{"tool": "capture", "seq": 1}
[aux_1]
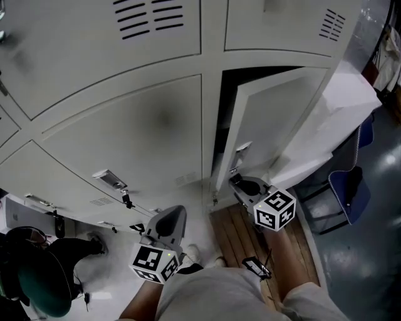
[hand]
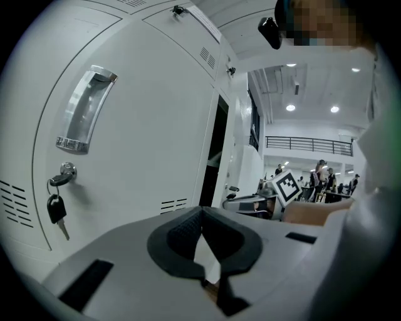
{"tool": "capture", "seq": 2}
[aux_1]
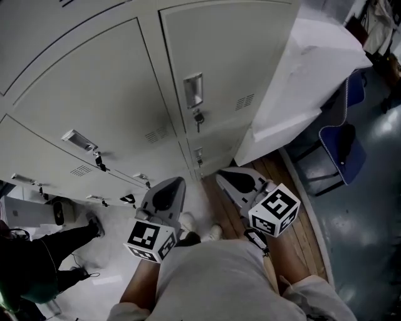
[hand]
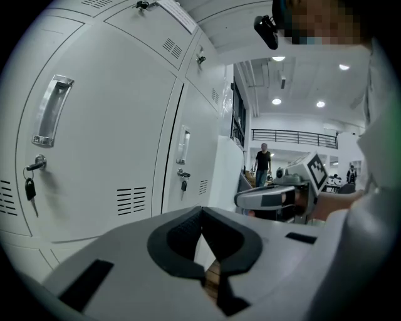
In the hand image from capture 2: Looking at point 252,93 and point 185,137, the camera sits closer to point 185,137.
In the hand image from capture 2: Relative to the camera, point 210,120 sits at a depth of 0.371 m.
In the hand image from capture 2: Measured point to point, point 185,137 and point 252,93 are 5.527 m apart.
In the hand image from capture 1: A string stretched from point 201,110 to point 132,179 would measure 0.173 m.
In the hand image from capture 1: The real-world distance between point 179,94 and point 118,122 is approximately 0.105 m.
